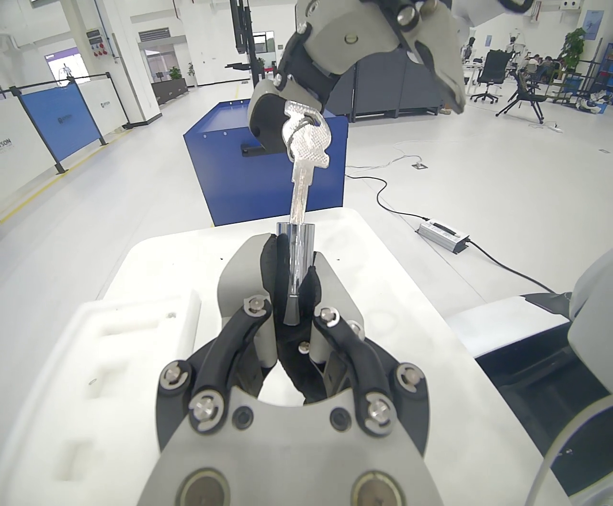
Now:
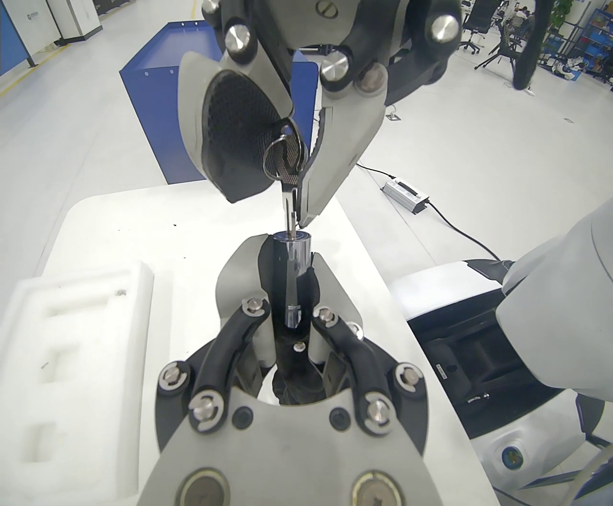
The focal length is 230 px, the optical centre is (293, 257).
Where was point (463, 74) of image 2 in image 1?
[485, 122]
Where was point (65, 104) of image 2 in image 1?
[130, 174]
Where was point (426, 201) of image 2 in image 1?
[466, 240]
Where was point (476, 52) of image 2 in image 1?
[495, 101]
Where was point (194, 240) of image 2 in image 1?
hidden
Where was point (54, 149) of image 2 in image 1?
[118, 209]
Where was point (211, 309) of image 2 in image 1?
hidden
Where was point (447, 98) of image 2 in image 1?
[472, 145]
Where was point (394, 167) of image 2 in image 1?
[427, 210]
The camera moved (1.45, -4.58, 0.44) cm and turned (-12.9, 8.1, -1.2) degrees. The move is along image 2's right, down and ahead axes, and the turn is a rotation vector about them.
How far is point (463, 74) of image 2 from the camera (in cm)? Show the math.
Match in image 1: (485, 122)
Lens distortion: too large to triangulate
Estimated depth ≈ 335.8 cm
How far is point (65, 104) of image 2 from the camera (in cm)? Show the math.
Match in image 1: (130, 174)
Lens distortion: too large to triangulate
Estimated depth ≈ 219.7 cm
